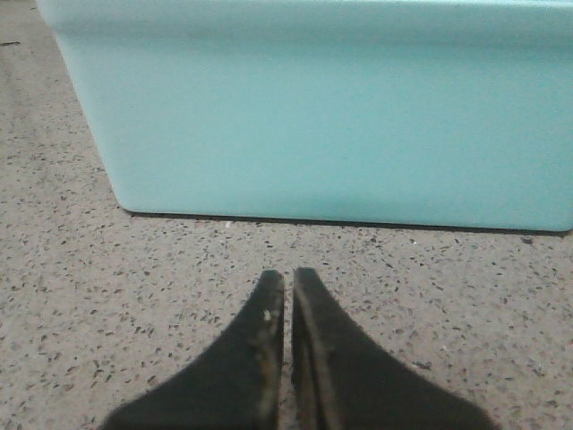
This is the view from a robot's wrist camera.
Q: Is the blue box seen at (330, 112) left or right of the robot hand?
A: Right.
Q: How far must you still advance to be level with the blue box seen at (330, 112)? Use cm.
A: Roughly 7.4 cm.
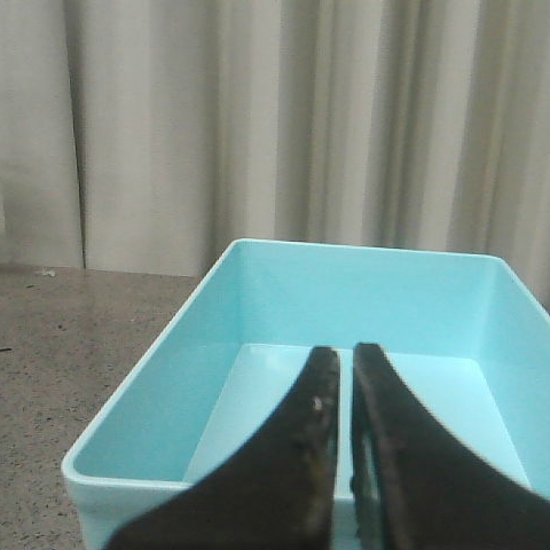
Q: Is the box seen at (367, 300) left or right of the robot hand?
A: Right.
Q: How far must you still advance to be level with the box seen at (367, 300)? Use cm.
A: Roughly 36.3 cm.
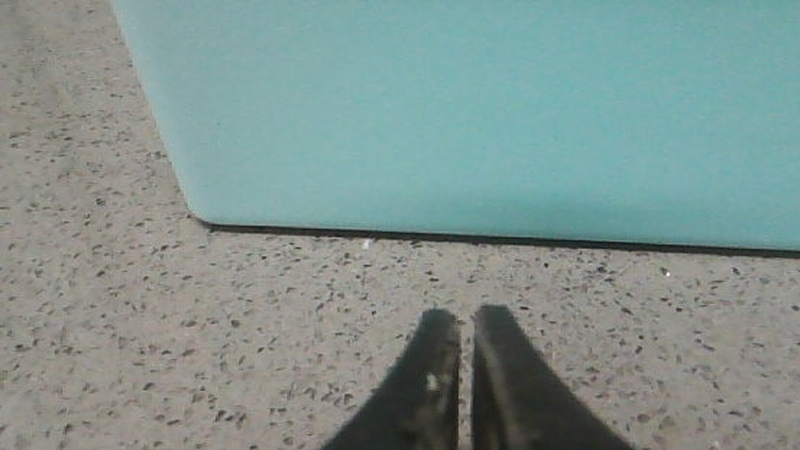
Q: Is the blue box seen at (550, 61) left or right of the robot hand?
A: Right.
Q: How far must you still advance to be level with the blue box seen at (550, 61)? Use cm.
A: Roughly 7.3 cm.
